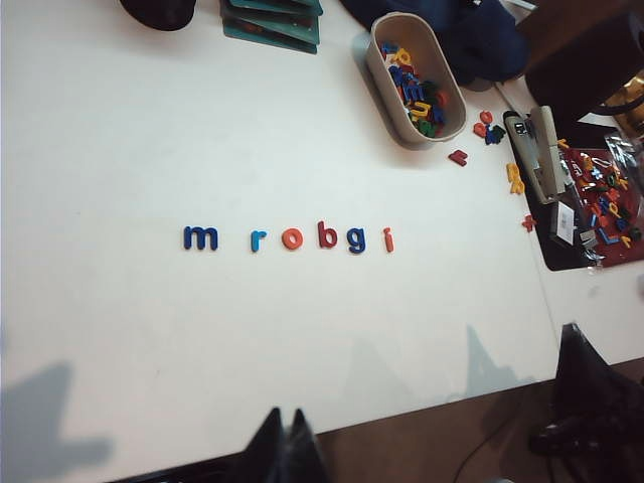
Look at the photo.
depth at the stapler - 77.7 cm
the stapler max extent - 15.0 cm
